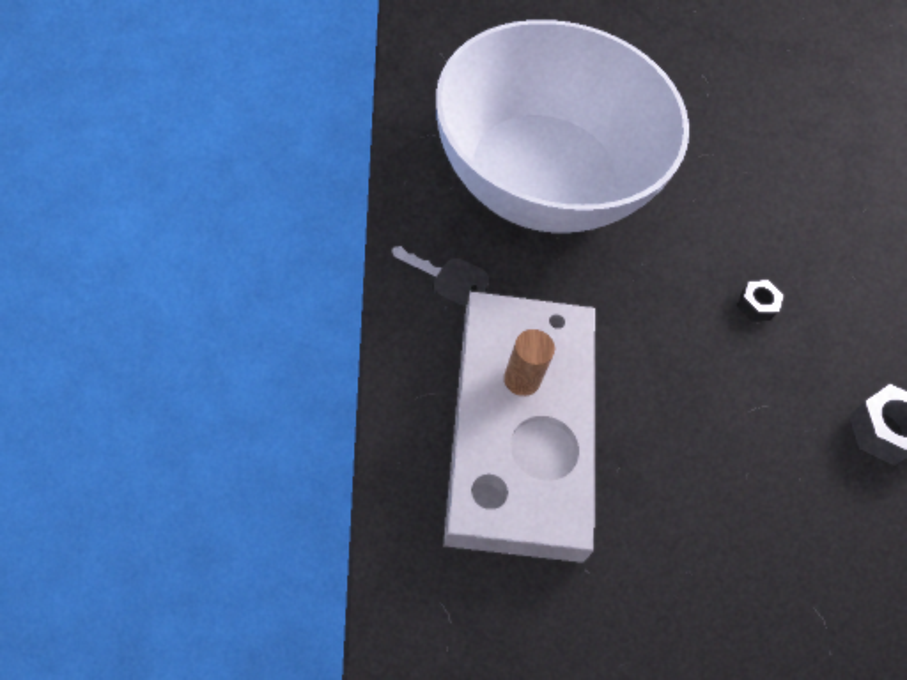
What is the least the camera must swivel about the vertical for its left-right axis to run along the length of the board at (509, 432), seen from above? 85 degrees
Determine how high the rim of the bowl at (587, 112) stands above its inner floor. 48 millimeters
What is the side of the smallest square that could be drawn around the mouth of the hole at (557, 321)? 8 millimeters
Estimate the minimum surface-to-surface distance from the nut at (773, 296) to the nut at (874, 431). 63 millimeters
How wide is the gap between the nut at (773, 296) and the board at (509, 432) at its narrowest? 87 millimeters
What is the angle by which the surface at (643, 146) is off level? 59 degrees
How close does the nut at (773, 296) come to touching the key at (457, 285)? 137 millimeters
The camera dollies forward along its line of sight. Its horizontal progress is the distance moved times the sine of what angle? 30 degrees
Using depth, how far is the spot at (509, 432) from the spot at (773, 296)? 175 millimeters
